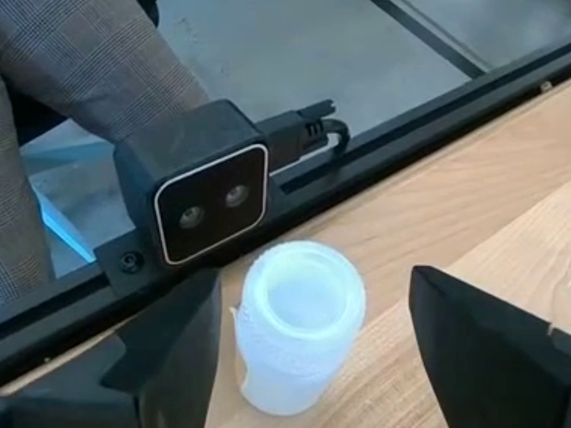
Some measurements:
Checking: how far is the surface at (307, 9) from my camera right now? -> approx. 174 cm
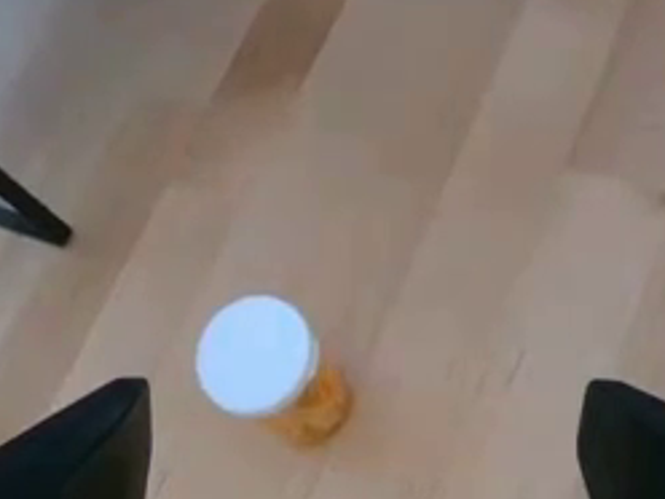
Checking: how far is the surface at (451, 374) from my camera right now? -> approx. 36 cm
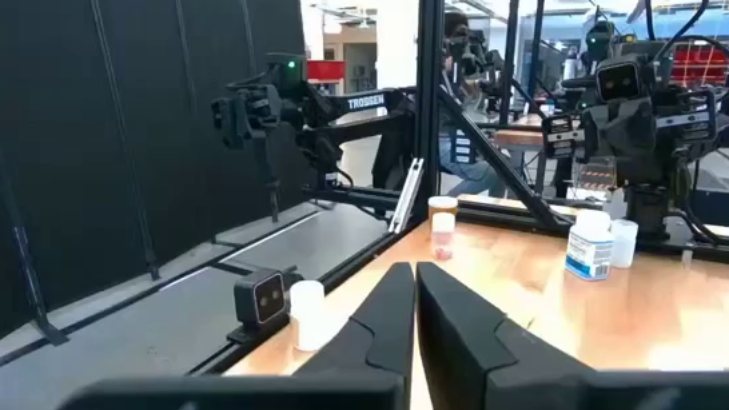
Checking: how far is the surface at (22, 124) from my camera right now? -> approx. 188 cm
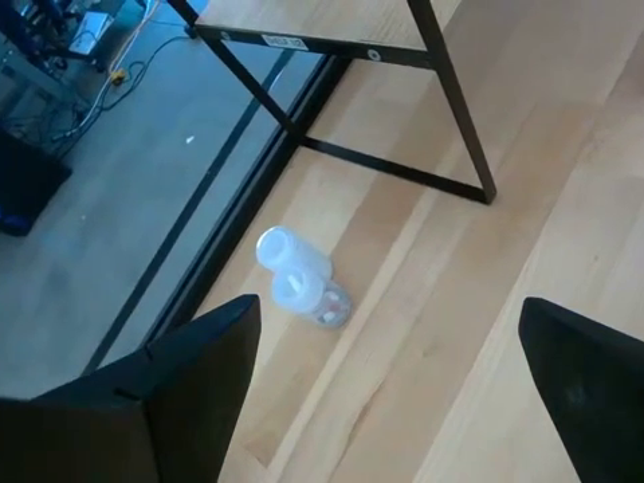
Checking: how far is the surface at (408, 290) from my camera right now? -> approx. 32 cm
